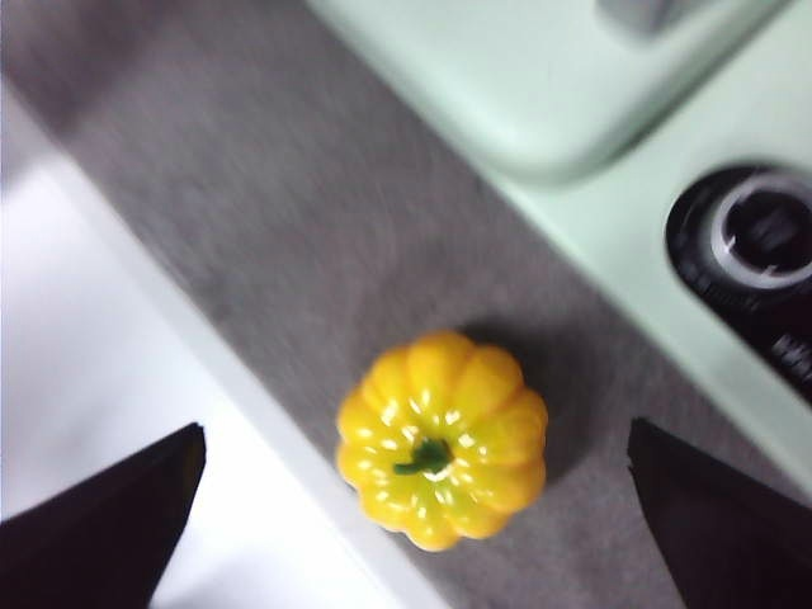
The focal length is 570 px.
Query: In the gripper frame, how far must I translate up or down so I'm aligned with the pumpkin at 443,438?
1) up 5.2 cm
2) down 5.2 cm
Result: 2)
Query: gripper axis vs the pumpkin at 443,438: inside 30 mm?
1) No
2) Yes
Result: 1)
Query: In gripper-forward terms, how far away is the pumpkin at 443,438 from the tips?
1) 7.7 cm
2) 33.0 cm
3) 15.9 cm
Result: 1)
